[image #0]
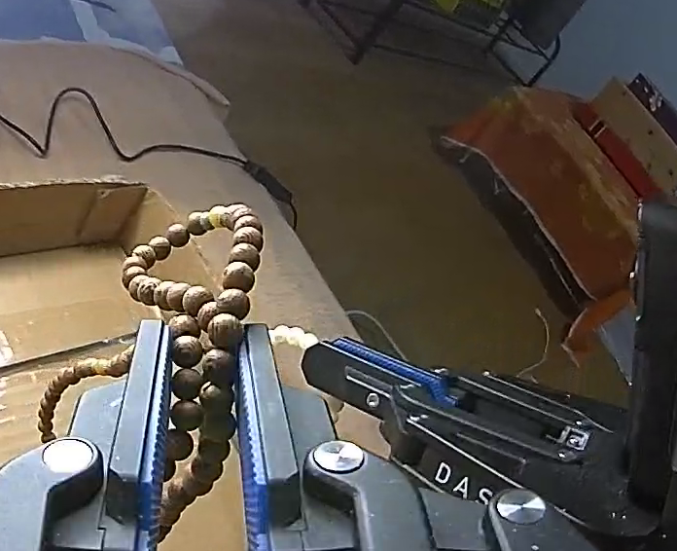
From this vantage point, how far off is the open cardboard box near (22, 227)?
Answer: 338 mm
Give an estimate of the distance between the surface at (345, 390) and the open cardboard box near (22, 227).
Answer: 242 mm
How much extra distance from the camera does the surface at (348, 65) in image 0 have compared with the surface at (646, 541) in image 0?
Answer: 1654 mm
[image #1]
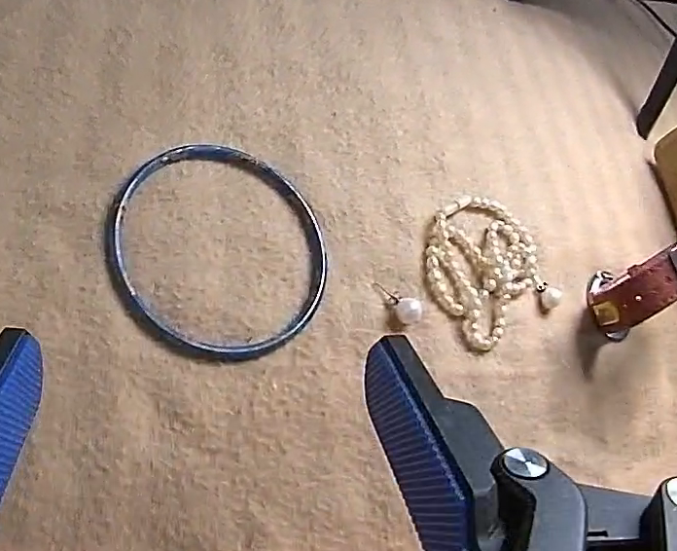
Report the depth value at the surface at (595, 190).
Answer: 281 mm
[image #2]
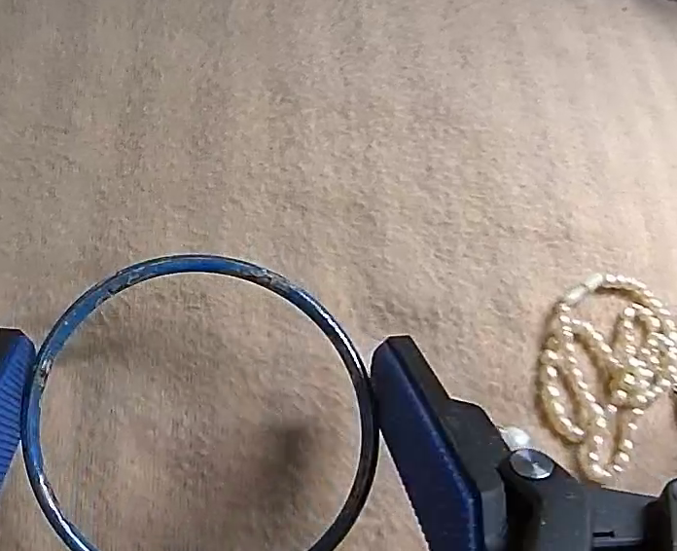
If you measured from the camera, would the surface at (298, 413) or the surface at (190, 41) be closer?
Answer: the surface at (298, 413)
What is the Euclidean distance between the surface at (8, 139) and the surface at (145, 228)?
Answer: 46 mm
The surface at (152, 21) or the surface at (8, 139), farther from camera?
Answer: the surface at (152, 21)
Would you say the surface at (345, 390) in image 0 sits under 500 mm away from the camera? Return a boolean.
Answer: true
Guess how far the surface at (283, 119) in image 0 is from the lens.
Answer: 1364 mm
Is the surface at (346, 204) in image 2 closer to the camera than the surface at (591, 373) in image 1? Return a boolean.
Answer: true
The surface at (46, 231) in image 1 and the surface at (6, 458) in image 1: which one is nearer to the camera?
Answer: the surface at (6, 458) in image 1
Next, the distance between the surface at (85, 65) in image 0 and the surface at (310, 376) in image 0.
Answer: 434 mm
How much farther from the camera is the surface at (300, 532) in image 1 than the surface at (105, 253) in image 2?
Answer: 26 mm
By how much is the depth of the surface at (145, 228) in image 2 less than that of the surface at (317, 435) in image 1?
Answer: 34 mm
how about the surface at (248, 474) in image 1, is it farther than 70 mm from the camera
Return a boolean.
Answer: true
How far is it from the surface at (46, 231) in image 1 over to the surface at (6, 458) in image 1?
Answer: 91 mm
